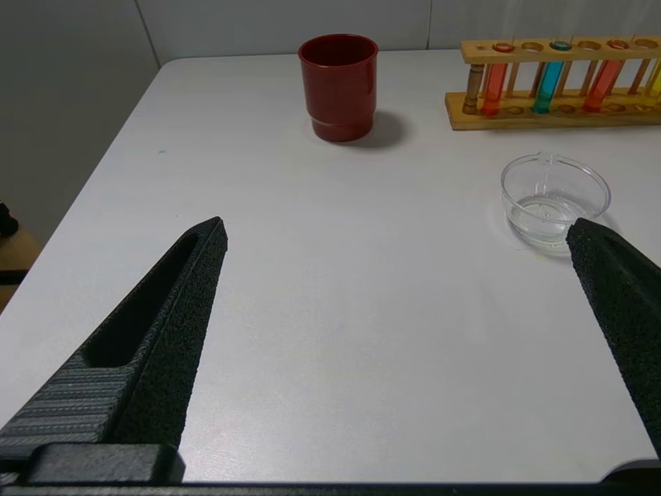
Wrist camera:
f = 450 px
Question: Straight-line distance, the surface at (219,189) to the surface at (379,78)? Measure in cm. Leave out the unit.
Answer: 27.5

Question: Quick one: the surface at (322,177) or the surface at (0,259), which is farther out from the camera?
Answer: surface at (0,259)

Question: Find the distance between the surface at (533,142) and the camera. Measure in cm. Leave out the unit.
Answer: 46.6

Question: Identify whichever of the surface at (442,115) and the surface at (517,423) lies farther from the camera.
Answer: surface at (442,115)

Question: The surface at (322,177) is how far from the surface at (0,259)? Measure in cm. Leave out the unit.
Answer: 148.6

